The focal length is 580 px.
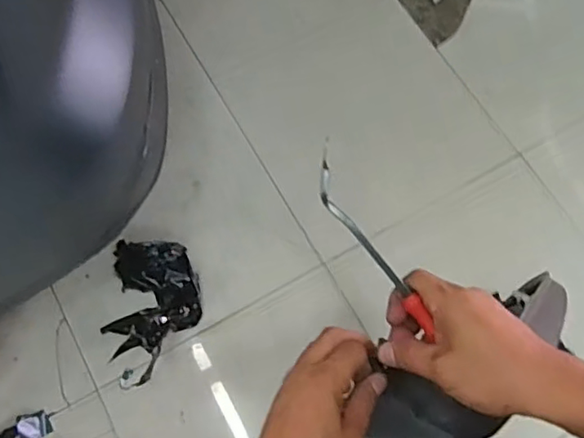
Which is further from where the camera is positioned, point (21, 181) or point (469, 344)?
point (21, 181)

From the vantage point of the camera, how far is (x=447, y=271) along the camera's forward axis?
4.704 feet

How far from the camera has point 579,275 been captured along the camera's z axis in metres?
1.419

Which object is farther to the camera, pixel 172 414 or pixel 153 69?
pixel 172 414

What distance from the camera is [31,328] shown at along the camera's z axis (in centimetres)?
132.1

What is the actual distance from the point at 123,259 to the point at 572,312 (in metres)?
1.083

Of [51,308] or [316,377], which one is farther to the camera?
[51,308]

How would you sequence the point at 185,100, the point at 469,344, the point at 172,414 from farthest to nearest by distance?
the point at 185,100 > the point at 172,414 > the point at 469,344

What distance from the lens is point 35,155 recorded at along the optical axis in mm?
741

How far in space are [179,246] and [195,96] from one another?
42.5cm

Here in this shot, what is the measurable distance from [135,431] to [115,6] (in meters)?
0.916

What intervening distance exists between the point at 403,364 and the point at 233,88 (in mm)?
1514

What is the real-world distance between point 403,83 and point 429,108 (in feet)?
0.385

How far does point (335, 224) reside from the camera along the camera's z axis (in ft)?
4.927

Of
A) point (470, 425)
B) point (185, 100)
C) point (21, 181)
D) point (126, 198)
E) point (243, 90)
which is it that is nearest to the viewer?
point (470, 425)

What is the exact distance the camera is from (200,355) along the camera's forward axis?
4.343 ft

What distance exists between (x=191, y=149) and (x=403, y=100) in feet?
1.988

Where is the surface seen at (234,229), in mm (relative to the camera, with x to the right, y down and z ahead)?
(-145, 26, 1471)

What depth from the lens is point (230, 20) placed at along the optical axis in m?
1.789

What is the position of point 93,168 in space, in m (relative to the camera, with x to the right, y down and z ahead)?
(-0.283, -0.072, 0.824)

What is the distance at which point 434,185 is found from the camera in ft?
4.957

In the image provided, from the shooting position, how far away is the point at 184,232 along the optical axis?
4.660 feet

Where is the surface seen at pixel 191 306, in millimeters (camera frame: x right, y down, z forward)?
(-232, 203, 1343)
